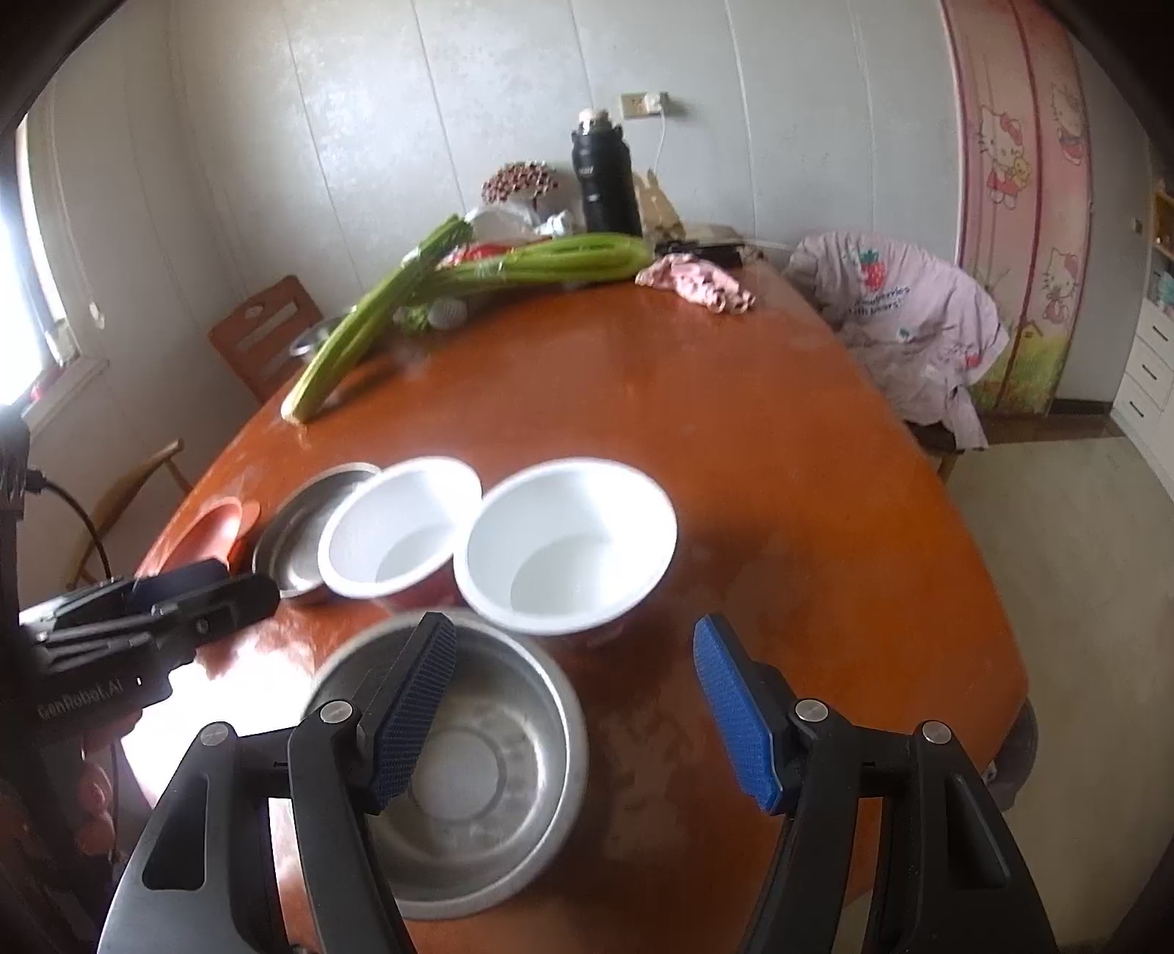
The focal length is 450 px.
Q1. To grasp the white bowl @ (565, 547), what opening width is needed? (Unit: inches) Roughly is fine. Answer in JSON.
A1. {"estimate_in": 4}

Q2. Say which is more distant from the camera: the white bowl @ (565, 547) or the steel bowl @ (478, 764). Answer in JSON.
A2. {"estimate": "white bowl"}

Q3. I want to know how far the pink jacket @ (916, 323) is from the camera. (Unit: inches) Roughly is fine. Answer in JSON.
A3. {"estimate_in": 33}

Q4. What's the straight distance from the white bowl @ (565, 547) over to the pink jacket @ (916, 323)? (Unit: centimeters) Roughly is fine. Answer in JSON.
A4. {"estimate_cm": 115}

